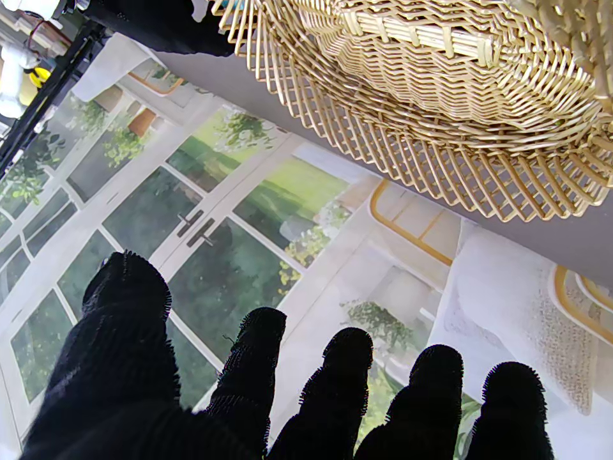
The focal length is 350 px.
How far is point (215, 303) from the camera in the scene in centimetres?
64.2

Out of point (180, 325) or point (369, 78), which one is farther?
point (180, 325)

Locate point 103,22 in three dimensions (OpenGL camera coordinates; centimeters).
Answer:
(-19.8, 20.2, -34.1)

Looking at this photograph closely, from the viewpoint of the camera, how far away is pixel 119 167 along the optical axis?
921 millimetres

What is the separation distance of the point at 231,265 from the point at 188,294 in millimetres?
104

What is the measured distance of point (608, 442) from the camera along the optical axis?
0.38m

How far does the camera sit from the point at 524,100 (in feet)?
0.80

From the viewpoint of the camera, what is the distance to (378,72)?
31.0cm

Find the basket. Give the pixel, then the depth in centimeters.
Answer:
(472,95), 26.9 centimeters

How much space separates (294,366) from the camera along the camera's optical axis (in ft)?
1.79

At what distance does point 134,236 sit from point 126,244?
2.8cm

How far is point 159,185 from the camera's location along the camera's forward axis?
833 millimetres

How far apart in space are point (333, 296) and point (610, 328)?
34.6 centimetres

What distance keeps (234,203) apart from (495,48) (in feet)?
1.88

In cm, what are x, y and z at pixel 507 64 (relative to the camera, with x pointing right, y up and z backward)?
(12.8, 10.5, -22.8)

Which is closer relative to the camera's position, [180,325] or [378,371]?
[378,371]

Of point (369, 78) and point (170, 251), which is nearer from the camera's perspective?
point (369, 78)

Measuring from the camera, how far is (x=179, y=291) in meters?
0.68
